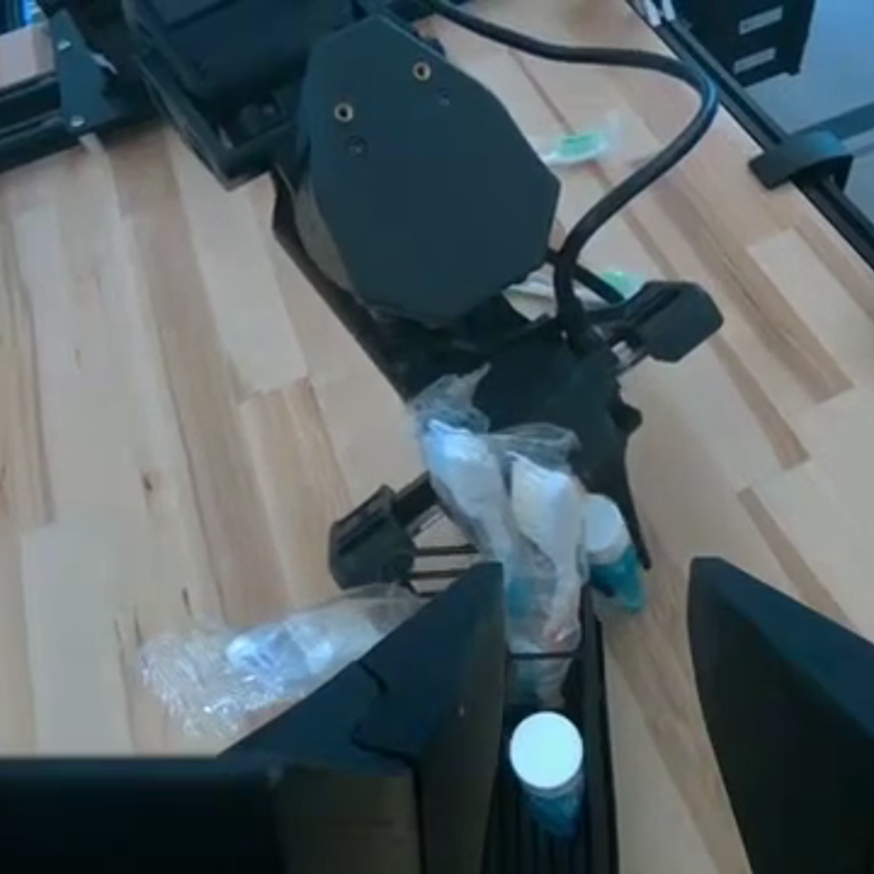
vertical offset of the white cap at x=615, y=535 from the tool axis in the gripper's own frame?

8.6 centimeters down

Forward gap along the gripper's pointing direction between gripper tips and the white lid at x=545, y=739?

Approximately 9.9 centimeters

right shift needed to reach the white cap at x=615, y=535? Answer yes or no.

Yes

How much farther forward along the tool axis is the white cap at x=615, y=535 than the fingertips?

Approximately 18.6 centimeters

